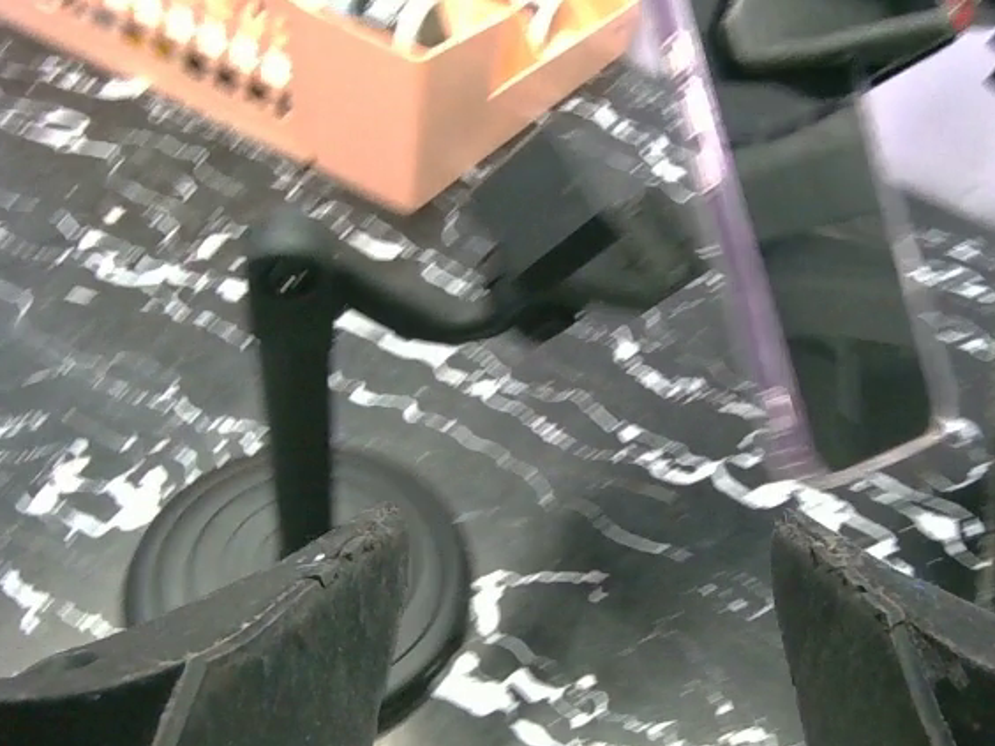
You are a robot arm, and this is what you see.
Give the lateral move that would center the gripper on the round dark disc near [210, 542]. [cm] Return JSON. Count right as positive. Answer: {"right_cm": -13.4}
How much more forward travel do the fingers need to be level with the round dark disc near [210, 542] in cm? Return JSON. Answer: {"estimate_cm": 5.8}
